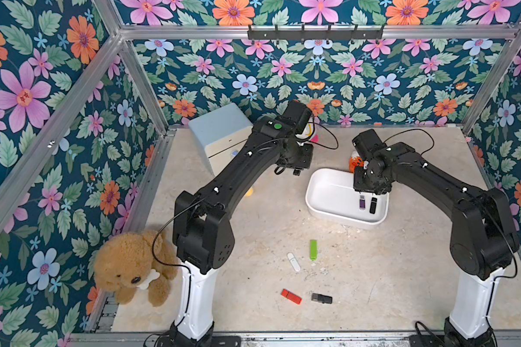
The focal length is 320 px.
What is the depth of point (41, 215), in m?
0.708
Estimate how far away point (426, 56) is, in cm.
104.3
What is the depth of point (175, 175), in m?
1.105
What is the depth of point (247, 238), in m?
0.941
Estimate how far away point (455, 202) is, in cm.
54.0
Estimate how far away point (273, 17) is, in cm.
93.8
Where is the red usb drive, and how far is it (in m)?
(294, 298), 0.836 m
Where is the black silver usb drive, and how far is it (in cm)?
(318, 297), 83.2 cm
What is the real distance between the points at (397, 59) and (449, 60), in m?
0.171
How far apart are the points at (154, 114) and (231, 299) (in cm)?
74.1
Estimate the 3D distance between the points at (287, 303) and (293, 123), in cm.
47.8
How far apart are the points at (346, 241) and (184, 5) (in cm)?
82.7
